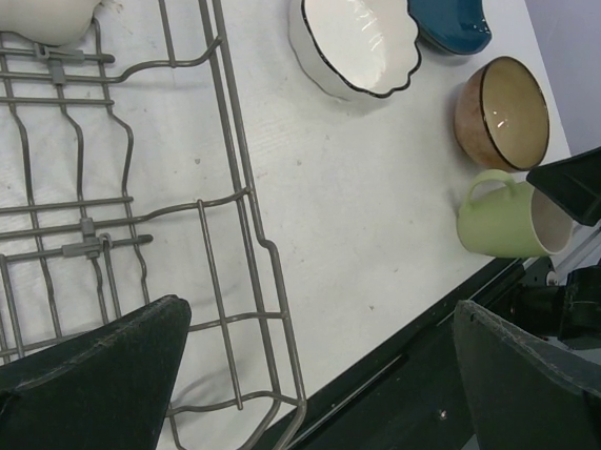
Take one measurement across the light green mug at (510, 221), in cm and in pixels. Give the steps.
Physical span ≈ 11.6 cm
Edge pixels: (464, 201), (565, 246)
Span in the image = √((565 − 464)² + (246 − 201)²) = 111 px
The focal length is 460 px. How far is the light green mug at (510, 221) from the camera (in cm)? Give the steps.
Distance = focal length × physical span / span in the image = 460 × 11.6 / 111 = 48.1 cm
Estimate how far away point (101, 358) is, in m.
0.10
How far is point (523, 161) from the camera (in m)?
0.53
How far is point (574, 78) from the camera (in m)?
0.69
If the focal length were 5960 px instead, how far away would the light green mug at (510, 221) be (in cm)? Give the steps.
Distance = focal length × physical span / span in the image = 5960 × 11.6 / 111 = 622.8 cm
